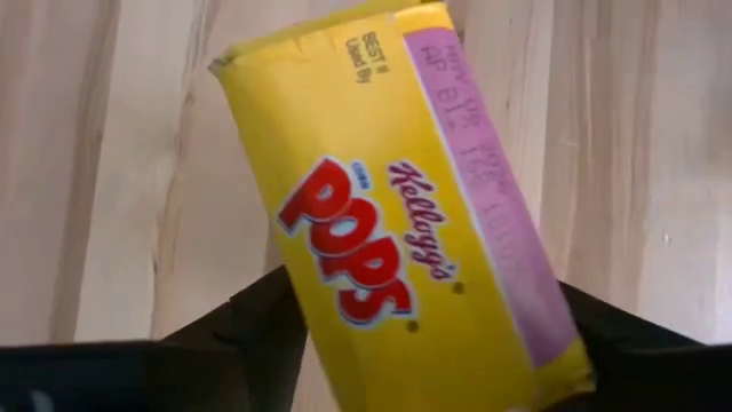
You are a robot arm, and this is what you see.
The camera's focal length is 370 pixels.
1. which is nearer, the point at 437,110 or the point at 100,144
point at 437,110
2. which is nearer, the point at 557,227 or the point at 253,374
point at 253,374
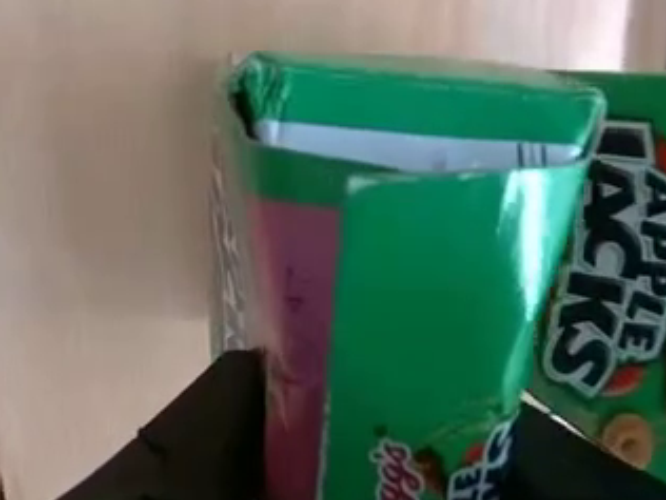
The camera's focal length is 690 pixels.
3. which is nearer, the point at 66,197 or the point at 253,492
point at 253,492
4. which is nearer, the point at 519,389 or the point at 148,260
point at 519,389
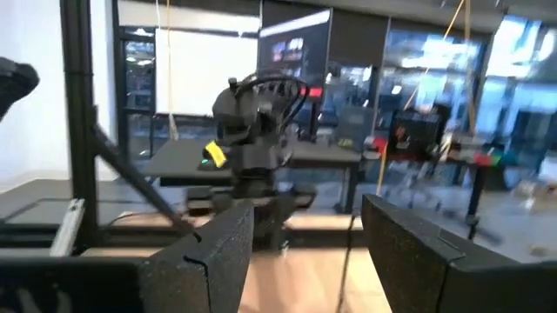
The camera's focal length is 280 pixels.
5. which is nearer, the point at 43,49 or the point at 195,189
point at 195,189
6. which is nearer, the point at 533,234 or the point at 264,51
point at 264,51
